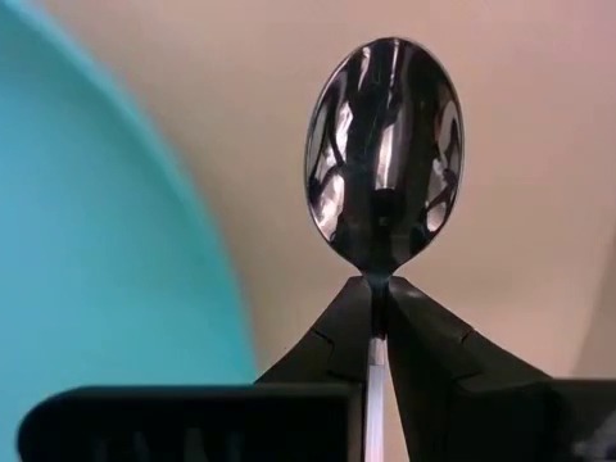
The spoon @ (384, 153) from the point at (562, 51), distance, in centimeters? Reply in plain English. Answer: Between the spoon @ (384, 153) and the point at (562, 51), the distance is 6.5 centimeters.
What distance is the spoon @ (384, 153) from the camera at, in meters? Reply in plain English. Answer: The z-distance from the camera to the spoon @ (384, 153) is 0.096 meters.
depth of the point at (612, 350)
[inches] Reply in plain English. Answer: The point at (612, 350) sits 5.5 inches from the camera.
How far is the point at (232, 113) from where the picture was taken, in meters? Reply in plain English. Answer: Along the camera's viewing axis, the point at (232, 113) is 0.136 meters out.
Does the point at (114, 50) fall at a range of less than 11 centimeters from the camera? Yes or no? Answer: No
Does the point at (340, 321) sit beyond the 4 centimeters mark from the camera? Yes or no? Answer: Yes
